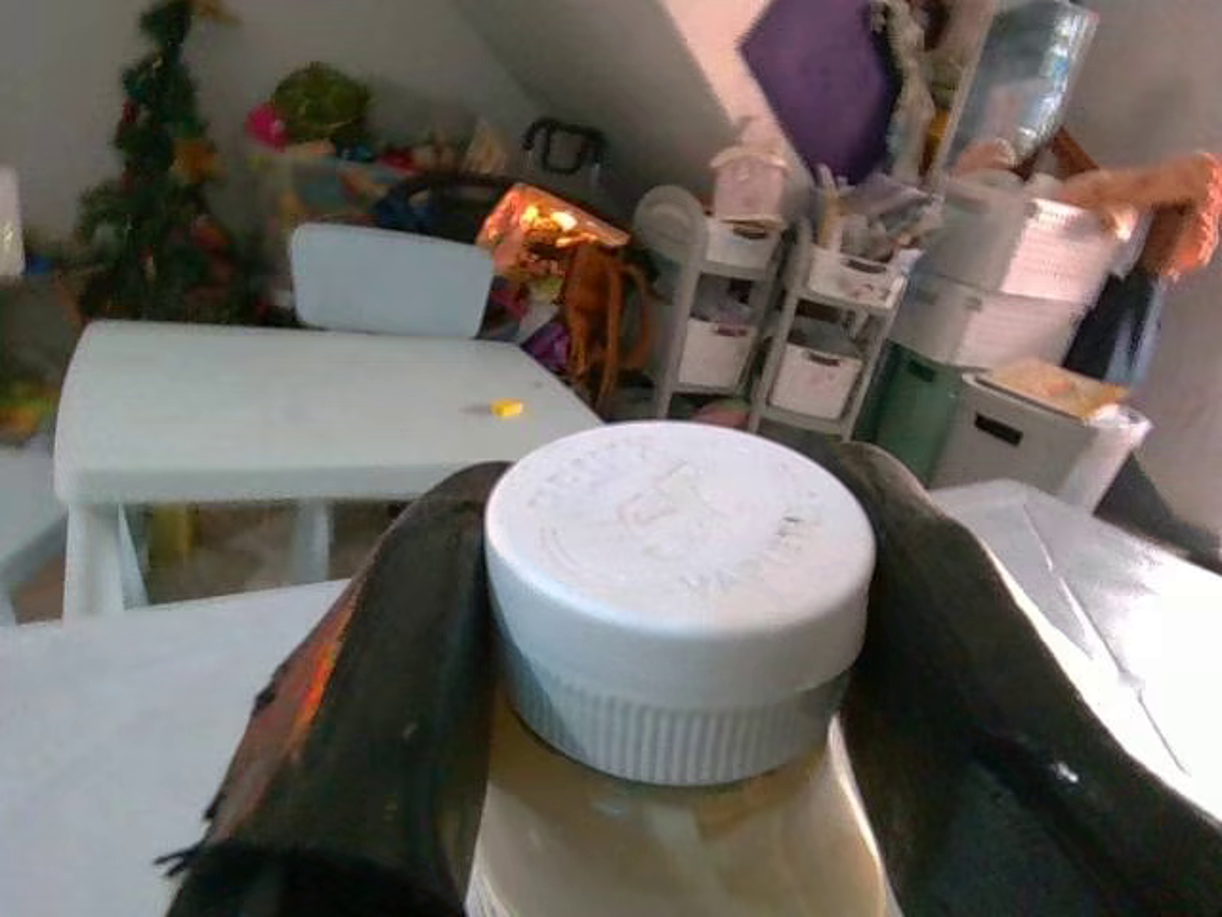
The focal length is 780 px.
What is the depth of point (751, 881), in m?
0.075
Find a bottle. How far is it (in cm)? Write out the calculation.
Pixel: (680, 568)
Edges: (503, 669), (846, 669)
Size in the image = 846 - 503 = 343 px
Real size ≈ 3.1 cm
Distance = focal length × real size / size in the image = 780 × 3.1 / 343 = 7.0 cm
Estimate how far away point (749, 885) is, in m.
0.075
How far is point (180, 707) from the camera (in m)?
0.210
